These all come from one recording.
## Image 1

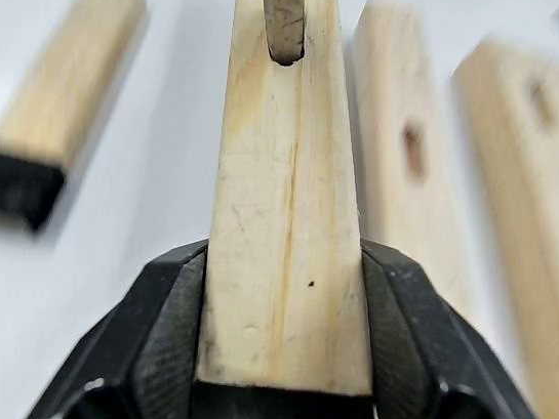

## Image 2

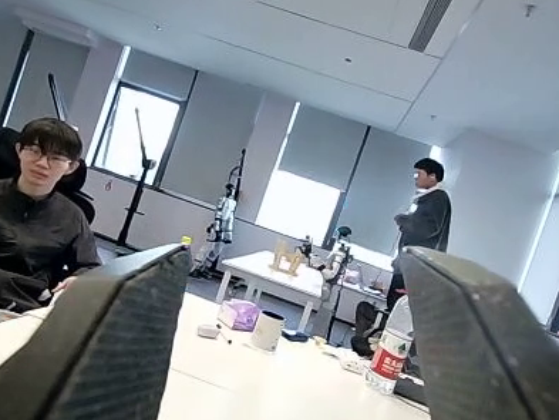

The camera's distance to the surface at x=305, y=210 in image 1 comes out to 8.9 centimeters.
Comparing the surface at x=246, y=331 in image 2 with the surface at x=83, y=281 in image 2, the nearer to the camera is the surface at x=83, y=281 in image 2.
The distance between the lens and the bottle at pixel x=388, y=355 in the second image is 111.0 centimeters.
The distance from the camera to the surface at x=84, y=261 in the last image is 155.1 centimeters.
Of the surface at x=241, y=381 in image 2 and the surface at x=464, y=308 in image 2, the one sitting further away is the surface at x=241, y=381 in image 2.
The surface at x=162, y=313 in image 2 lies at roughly 8.6 centimeters from the camera.
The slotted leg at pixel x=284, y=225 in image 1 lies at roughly 8.7 centimeters from the camera.
